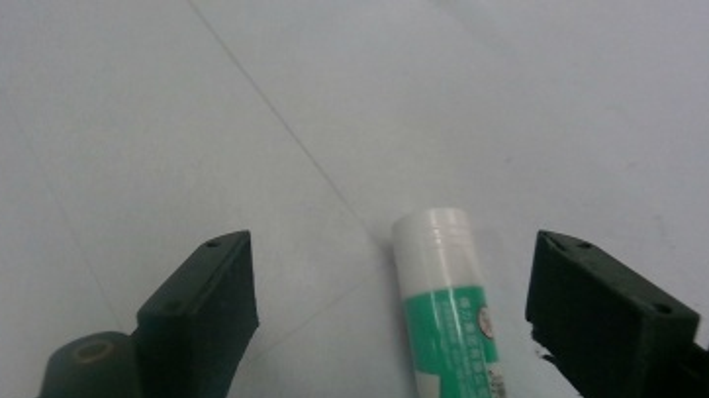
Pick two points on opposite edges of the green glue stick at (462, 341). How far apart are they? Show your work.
Actual span ~ 2.3 cm
Endpoints: (412, 352), (493, 335)
Span in pixels = sqrt((493 - 412)**2 + (352 - 335)**2) = 83 px
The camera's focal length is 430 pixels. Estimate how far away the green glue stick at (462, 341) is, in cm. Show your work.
Distance from the camera = focal length * actual span / span in pixels = 430 * 2.3 / 83 = 11.9 cm
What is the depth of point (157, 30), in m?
0.190
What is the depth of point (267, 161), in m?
0.166
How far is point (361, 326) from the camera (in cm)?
14.6
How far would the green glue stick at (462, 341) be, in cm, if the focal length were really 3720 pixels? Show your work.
Distance from the camera = focal length * actual span / span in pixels = 3720 * 2.3 / 83 = 103.1 cm
